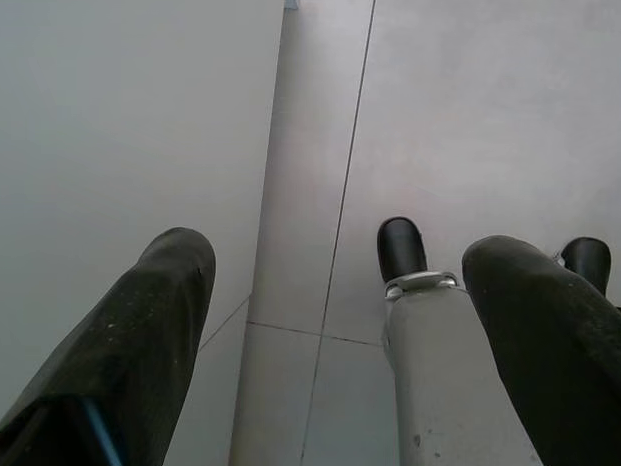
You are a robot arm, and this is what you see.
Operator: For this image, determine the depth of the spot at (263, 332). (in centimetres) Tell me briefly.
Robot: About 70.8 cm.
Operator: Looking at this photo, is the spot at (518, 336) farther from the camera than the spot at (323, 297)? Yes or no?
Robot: No
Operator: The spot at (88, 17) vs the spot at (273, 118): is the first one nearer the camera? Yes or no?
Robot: Yes
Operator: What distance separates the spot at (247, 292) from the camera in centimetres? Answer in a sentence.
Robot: It's roughly 68.0 cm from the lens.
